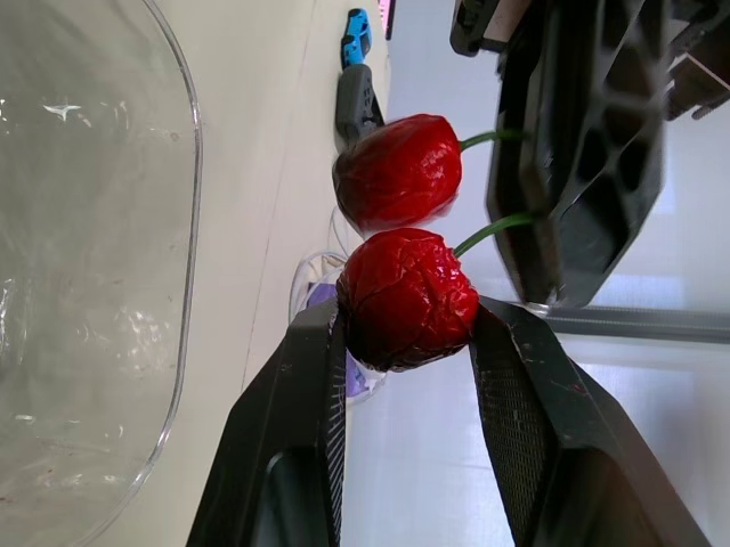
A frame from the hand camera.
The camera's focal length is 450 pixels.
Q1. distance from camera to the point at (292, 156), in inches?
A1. 17.0 inches

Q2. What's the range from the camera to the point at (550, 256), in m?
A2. 0.089 metres

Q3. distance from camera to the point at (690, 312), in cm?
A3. 77.7 centimetres

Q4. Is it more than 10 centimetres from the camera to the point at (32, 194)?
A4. Yes

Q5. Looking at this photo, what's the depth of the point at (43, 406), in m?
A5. 0.179 metres

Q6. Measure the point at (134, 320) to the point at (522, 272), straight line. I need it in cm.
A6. 20.6 centimetres

